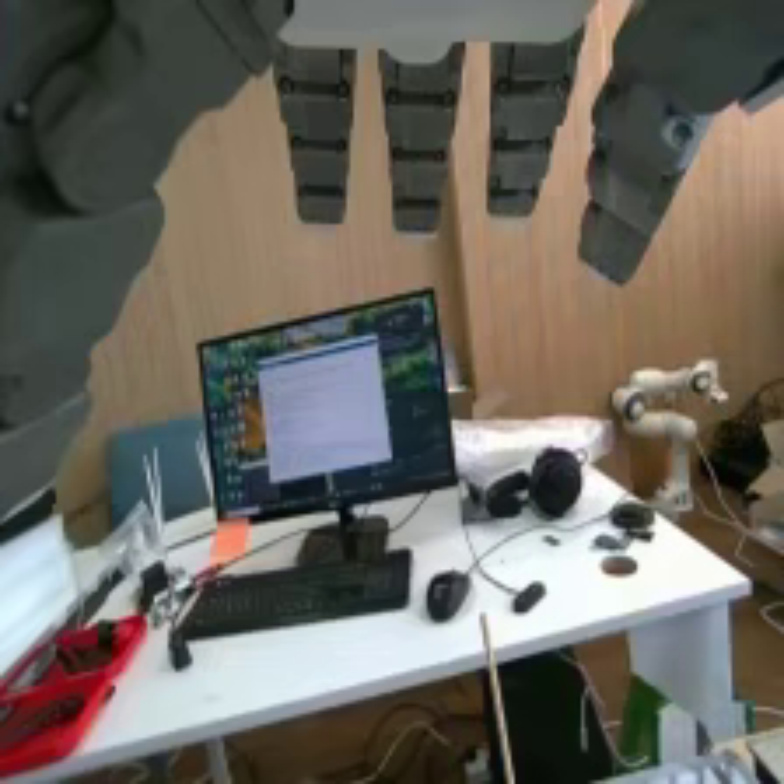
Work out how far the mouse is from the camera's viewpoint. around 31.2 inches
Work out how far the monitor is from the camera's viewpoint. around 41.7 inches
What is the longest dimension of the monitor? around 21.1 inches
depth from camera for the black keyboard around 35.8 inches
